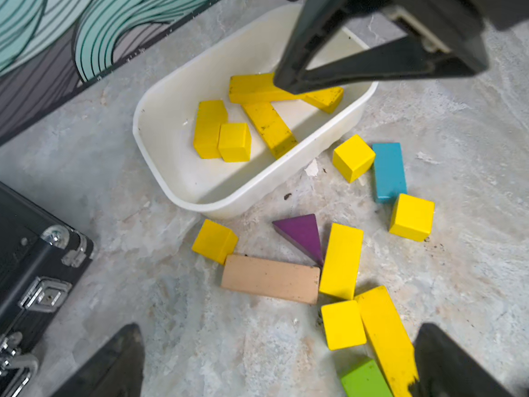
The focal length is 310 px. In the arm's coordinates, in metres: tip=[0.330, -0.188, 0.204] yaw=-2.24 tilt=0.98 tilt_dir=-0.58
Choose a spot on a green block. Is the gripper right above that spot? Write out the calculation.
Green block: at (369, 396)
Going straight down, the gripper lands at: (309, 340)
Error right in the image ≈ 0.042 m
Error up in the image ≈ -0.034 m
Image right, in the arm's axes = (cos(yaw), sin(yaw)) = (cos(-2.24), sin(-2.24)) = (-0.620, -0.784)
Image up, in the arm's axes = (-sin(yaw), cos(yaw)) = (0.784, -0.620)
Move = error right × image right + error up × image up = 0.042 × (-0.620, -0.784) + (-0.034) × (0.784, -0.620) = (-0.053, -0.012) m
Goal = tip + move = (0.330, -0.188) + (-0.053, -0.012) = (0.277, -0.200) m
Length of the move = √((-0.053)² + (-0.012)²) = 0.054 m
Lined up (within 0.02 m)? 0.054 ≥ 0.02, so no
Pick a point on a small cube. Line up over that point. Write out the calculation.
Small cube: at (351, 156)
Going straight down, the gripper lands at: (309, 340)
Error right in the image ≈ 0.051 m
Error up in the image ≈ 0.150 m
Image right, in the arm's axes = (cos(yaw), sin(yaw)) = (cos(-2.24), sin(-2.24)) = (-0.620, -0.784)
Image up, in the arm's axes = (-sin(yaw), cos(yaw)) = (0.784, -0.620)
Move = error right × image right + error up × image up = 0.051 × (-0.620, -0.784) + 0.150 × (0.784, -0.620) = (0.086, -0.133) m
Goal = tip + move = (0.330, -0.188) + (0.086, -0.133) = (0.416, -0.321) m
Length of the move = √(0.086² + (-0.133)²) = 0.158 m
Lined up to begin with (within 0.02 m)? 0.158 ≥ 0.02, so no
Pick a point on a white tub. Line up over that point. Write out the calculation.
White tub: at (215, 188)
Going straight down, the gripper lands at: (309, 340)
Error right in the image ≈ -0.096 m
Error up in the image ≈ 0.138 m
Image right, in the arm's axes = (cos(yaw), sin(yaw)) = (cos(-2.24), sin(-2.24)) = (-0.620, -0.784)
Image up, in the arm's axes = (-sin(yaw), cos(yaw)) = (0.784, -0.620)
Move = error right × image right + error up × image up = -0.096 × (-0.620, -0.784) + 0.138 × (0.784, -0.620) = (0.168, -0.010) m
Goal = tip + move = (0.330, -0.188) + (0.168, -0.010) = (0.498, -0.198) m
Length of the move = √(0.168² + (-0.010)²) = 0.168 m
Lined up to begin with (within 0.02 m)? 0.168 ≥ 0.02, so no
